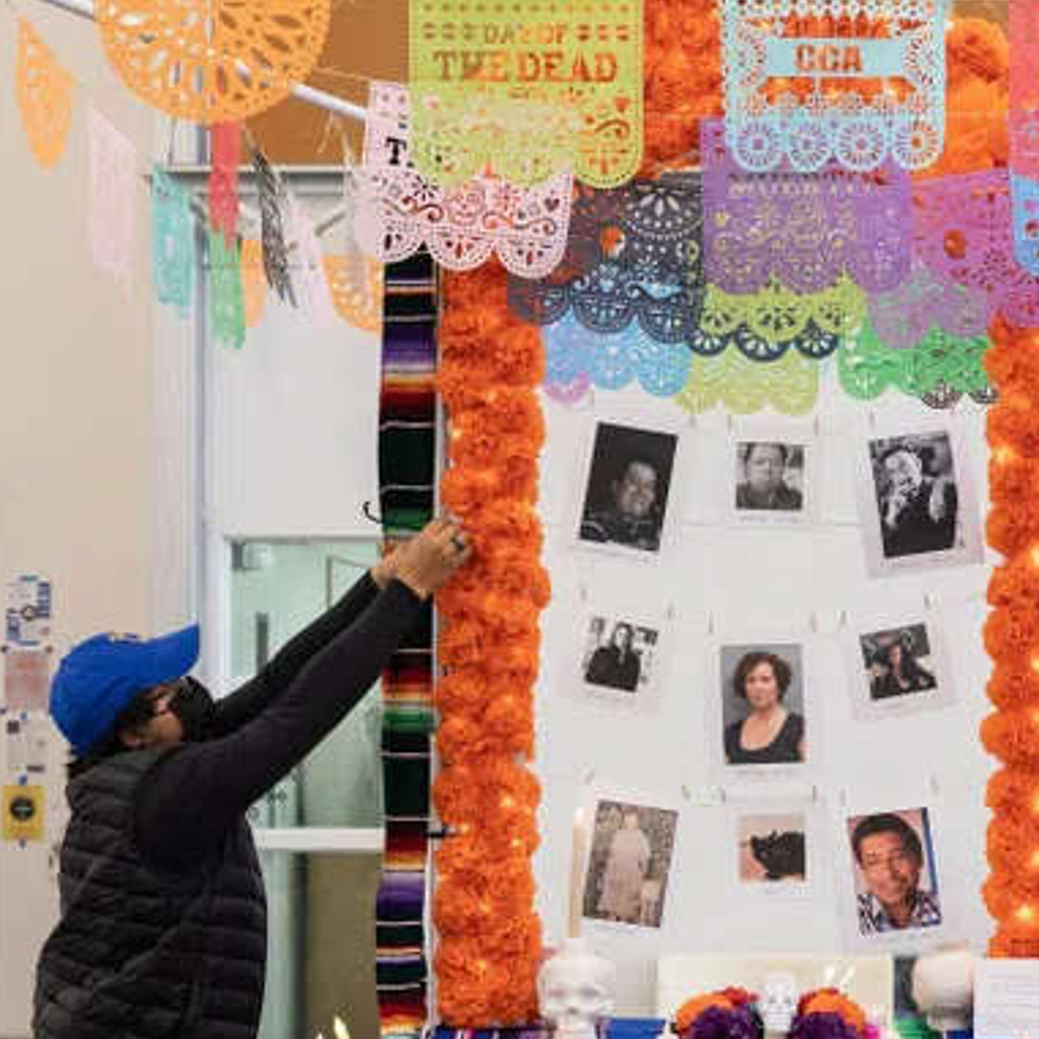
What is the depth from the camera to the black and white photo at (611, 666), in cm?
524.2
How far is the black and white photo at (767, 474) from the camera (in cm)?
528.9
